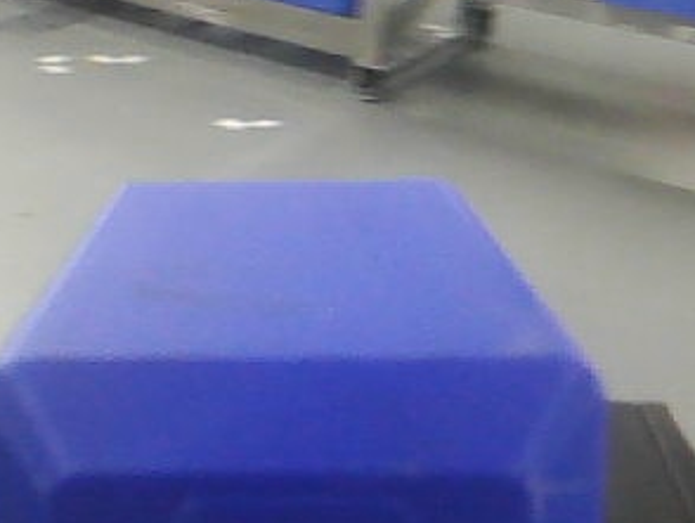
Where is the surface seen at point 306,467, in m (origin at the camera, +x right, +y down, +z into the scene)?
(-0.003, 0.014, 0.078)

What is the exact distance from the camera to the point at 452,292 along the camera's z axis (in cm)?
9.6

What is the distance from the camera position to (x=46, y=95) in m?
2.914

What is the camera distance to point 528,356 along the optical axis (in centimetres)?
8.5

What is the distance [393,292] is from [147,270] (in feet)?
0.070

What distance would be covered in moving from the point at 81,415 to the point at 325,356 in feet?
0.058

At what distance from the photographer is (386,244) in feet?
0.353

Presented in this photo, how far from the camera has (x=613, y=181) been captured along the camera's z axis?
2789mm

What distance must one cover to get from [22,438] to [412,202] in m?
0.056

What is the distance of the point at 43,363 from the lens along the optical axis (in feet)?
0.274

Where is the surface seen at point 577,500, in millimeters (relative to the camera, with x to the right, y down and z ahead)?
(16, 16, 82)

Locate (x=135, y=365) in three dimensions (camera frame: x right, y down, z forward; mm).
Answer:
(-15, 8, 83)

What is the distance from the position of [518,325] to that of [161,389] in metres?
0.028

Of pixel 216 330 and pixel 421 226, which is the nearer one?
pixel 216 330

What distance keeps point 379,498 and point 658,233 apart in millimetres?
2558

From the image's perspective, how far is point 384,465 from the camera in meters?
0.078

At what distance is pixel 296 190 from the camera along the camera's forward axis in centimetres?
12.6

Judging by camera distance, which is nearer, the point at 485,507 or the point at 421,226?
the point at 485,507

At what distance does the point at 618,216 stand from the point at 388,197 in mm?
2570

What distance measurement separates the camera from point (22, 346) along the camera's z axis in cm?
8.6

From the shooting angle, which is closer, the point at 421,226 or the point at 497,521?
the point at 497,521
